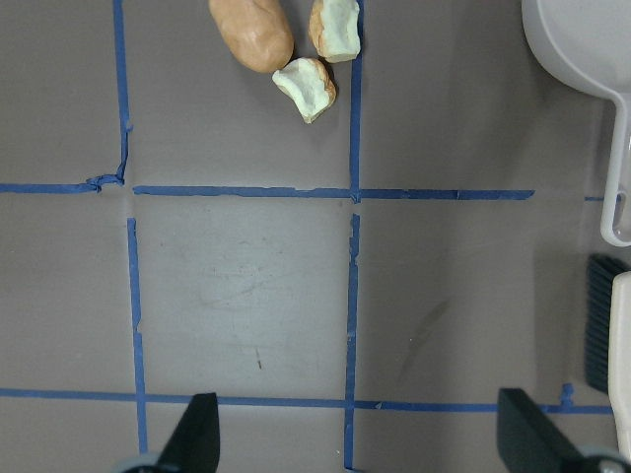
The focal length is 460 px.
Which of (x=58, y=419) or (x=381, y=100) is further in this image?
(x=58, y=419)

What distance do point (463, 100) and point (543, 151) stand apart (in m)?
0.098

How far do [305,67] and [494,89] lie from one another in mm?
191

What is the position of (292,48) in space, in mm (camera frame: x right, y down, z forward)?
(-24, -176, 425)

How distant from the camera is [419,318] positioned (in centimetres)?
50.1

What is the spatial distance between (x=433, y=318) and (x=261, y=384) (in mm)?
207

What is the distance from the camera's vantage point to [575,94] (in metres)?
0.456

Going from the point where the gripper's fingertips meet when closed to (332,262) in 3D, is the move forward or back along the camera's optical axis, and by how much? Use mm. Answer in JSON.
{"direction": "forward", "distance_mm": 333}

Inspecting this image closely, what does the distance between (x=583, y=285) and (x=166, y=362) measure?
0.466 meters

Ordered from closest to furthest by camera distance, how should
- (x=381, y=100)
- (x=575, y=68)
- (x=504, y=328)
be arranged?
(x=575, y=68) → (x=381, y=100) → (x=504, y=328)

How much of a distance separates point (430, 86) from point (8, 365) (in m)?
0.562

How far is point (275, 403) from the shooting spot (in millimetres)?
523

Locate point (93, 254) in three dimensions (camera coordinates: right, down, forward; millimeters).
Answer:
(-246, 18, 500)

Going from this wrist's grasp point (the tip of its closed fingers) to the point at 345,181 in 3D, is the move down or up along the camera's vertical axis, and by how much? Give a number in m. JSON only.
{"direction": "up", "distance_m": 0.117}

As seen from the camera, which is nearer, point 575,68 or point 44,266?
point 575,68

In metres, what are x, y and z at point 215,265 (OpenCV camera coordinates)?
(-0.112, 0.030, 0.498)

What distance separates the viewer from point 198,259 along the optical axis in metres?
0.497

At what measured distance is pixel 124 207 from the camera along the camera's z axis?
49.0 centimetres

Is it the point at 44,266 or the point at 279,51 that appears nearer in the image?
the point at 279,51

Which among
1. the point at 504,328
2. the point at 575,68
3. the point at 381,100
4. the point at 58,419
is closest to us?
the point at 575,68

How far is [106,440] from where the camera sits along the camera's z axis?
0.538 meters

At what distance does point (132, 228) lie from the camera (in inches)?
19.42

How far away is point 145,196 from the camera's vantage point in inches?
19.18

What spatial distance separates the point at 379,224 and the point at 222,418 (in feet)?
0.943

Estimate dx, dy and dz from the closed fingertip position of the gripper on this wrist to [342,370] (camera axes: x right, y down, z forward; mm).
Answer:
(15, 91, 353)

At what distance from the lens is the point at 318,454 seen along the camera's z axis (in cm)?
53.2

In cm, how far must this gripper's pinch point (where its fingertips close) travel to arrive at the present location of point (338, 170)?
34.1
